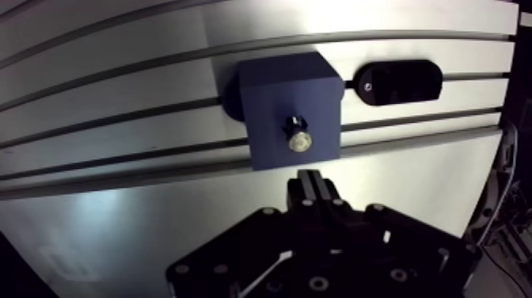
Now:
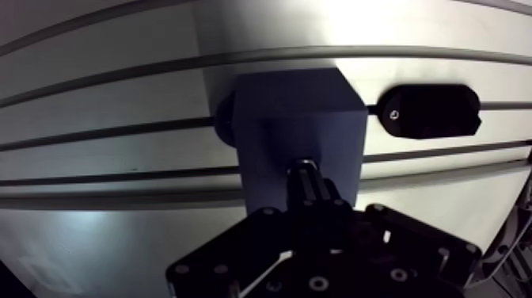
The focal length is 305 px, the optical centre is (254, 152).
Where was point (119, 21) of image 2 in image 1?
[142, 22]
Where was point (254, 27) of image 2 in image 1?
[250, 22]
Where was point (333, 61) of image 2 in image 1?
[314, 46]
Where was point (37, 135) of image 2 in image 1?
[65, 124]
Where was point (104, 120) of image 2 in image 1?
[128, 105]
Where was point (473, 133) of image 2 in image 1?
[437, 96]
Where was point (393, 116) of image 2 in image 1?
[367, 87]
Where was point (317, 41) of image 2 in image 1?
[299, 31]
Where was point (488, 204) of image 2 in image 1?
[465, 167]
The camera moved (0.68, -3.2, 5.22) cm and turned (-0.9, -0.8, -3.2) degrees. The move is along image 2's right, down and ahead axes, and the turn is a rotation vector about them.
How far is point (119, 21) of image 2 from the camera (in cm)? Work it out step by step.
Same point in image 1: (142, 22)
Lens distortion: too large to triangulate
Estimated depth ≈ 19.0 cm
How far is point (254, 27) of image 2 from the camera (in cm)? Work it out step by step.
Same point in image 1: (250, 22)
Lens distortion: too large to triangulate
Estimated depth ≈ 19.7 cm
